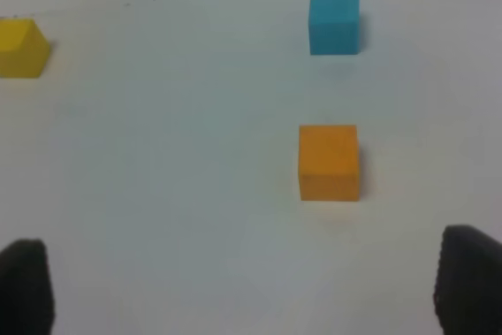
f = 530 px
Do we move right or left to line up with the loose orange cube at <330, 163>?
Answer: right
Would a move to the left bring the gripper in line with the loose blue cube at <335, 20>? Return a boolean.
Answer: false
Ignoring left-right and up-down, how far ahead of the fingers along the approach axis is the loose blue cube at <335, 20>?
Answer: 334 millimeters
